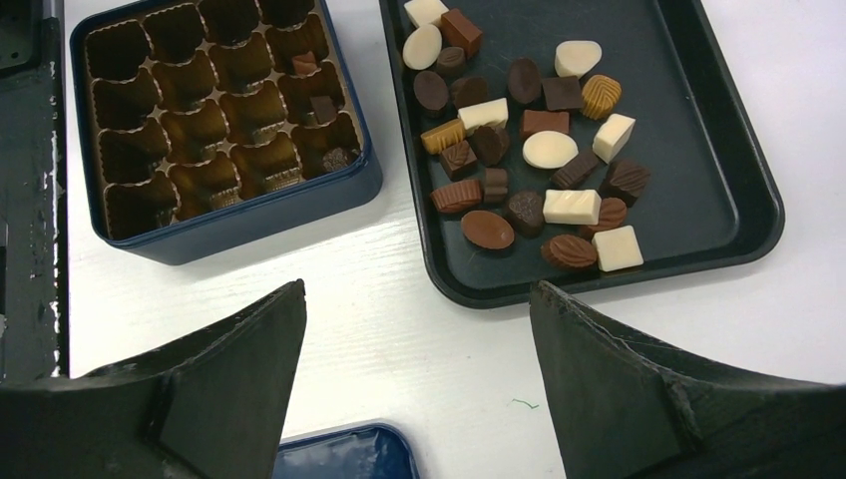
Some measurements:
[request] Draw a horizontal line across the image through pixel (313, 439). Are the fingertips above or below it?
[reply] above
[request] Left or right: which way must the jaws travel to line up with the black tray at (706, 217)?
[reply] right
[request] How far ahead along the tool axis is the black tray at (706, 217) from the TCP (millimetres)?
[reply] about 126 millimetres
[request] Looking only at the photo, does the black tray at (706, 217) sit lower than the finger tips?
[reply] no
